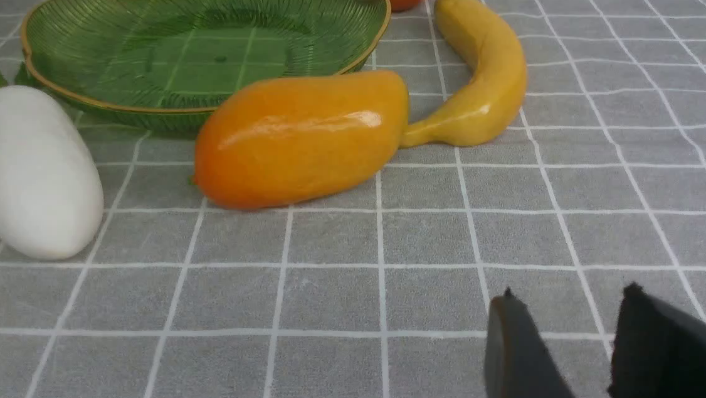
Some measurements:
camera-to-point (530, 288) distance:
0.26 m.
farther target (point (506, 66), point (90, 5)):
Point (90, 5).
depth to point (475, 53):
0.39 m.
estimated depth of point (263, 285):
0.27 m.
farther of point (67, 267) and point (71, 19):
Point (71, 19).
